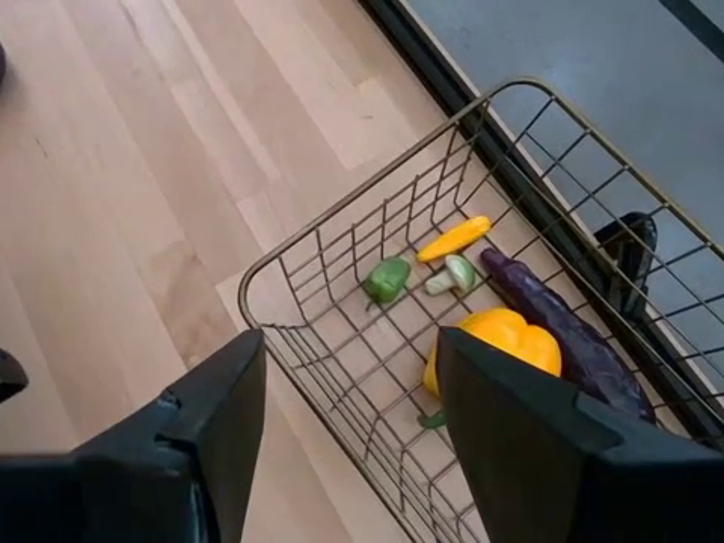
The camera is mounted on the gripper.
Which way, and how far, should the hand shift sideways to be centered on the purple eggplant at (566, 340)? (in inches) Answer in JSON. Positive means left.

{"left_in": -6.7}

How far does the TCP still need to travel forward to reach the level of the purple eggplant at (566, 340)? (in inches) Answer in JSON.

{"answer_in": 7.6}

